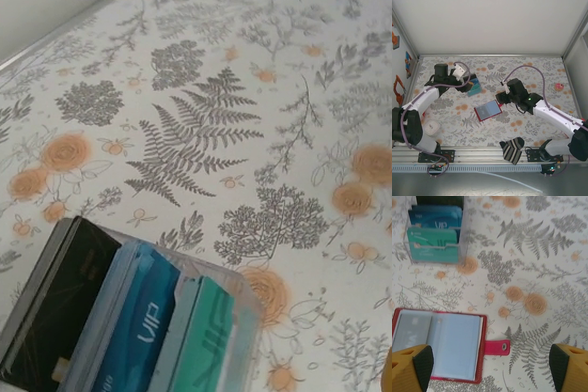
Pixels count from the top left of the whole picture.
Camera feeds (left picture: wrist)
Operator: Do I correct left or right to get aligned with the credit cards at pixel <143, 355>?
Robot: Left.
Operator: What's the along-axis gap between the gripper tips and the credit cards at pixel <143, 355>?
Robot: Around 9.7 centimeters to go.
